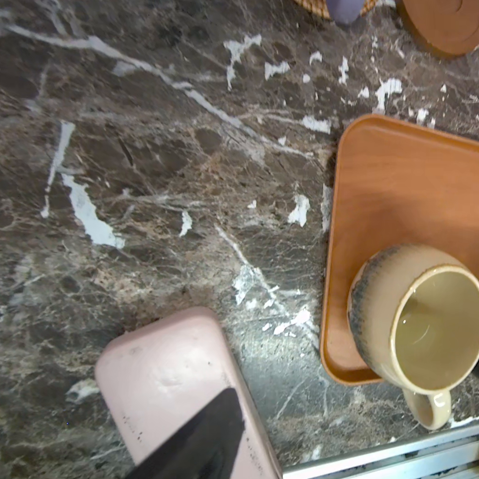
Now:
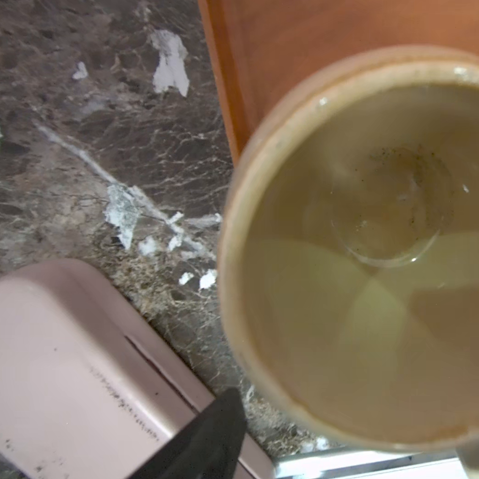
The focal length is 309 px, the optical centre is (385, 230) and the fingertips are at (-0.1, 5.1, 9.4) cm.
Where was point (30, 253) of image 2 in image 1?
[172, 300]
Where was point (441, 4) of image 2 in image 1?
[421, 211]
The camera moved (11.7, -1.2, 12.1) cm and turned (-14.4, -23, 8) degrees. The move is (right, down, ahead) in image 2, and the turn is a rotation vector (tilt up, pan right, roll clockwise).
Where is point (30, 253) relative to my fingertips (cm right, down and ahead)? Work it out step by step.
Match in image 1: (172, 300)
Lens distortion: small
Without the rotation = (172, 300) rotated by (14.4, 23, -8) degrees = (329, 232)
Disparity in x = 329 − 30 = 299 px
Pixels from centre = 329 − 385 = -56 px
Depth = (focal length × move right − pixels from centre × move ahead) / disparity = (309 × 11.7 − (-56) × 12.1) / 299 = (3615.3 − (-677.6)) / 299 = 4292.9 / 299 = 14.4 cm
Right of the camera = (x − centre x) × depth / focal length = (30 − 385) × 14.4 / 309 = -16.5 cm
Down from the camera = (y − centre y) × depth / focal length = (253 − 230) × 14.4 / 309 = 1.1 cm
Offset = (right, down, depth) − fingertips = (-16.5, 1.1, 14.4) − (-0.1, 5.1, 9.4) = (-16.4, -4.0, 5.0) cm
Between the fingers? no
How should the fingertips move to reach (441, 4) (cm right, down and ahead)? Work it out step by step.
Match in image 1: (421, 211)
Lens distortion: small
Without the rotation = (421, 211) rotated by (14.4, 23, -8) degrees = (557, 104)
Disparity in x = 557 − 441 = 116 px
Pixels from centre = 557 − 385 = 172 px
Depth = (focal length × move right − pixels from centre × move ahead) / disparity = (309 × 11.7 − 172 × 12.1) / 116 = (3615.3 − 2081.2) / 116 = 1534.1 / 116 = 13.2 cm
Right of the camera ≈ 2.4 cm
Down from the camera ≈ -9.0 cm
Offset = (right, down, depth) − fingertips = (2.4, -9.0, 13.2) − (-0.1, 5.1, 9.4) = (2.5, -14.1, 3.8) cm
Between the fingers? no
